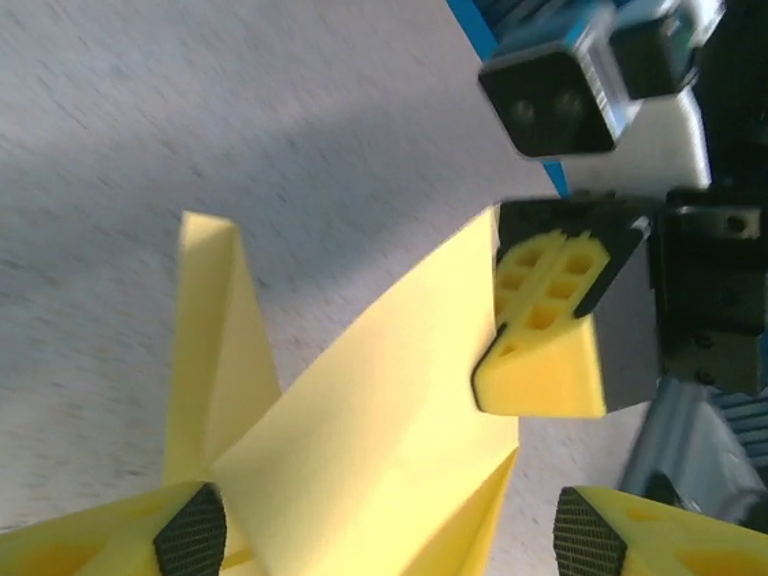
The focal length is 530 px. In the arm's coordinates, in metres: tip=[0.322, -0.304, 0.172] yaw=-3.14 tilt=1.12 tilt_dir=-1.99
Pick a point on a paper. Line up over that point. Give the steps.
Paper: pixel (355, 465)
Going straight down, the gripper lands at: (307, 523)
Offset right in the picture ≈ 0.011 m
Offset up in the picture ≈ 0.013 m
Picture right, in the arm's axes = (cos(yaw), sin(yaw)) = (cos(-3.14), sin(-3.14)) = (-1.000, -0.002)
Picture up, in the arm's axes = (-sin(yaw), cos(yaw)) = (0.002, -1.000)
Move = offset right × picture right + offset up × picture up = 0.011 × (-1.000, -0.002) + 0.013 × (0.002, -1.000) = (-0.011, -0.013) m
Goal = tip + move = (0.322, -0.304) + (-0.011, -0.013) = (0.311, -0.317) m
Length of the move = √((-0.011)² + (-0.013)²) = 0.017 m
Lined up before the move (within 0.02 m)? 0.017 < 0.02, so yes
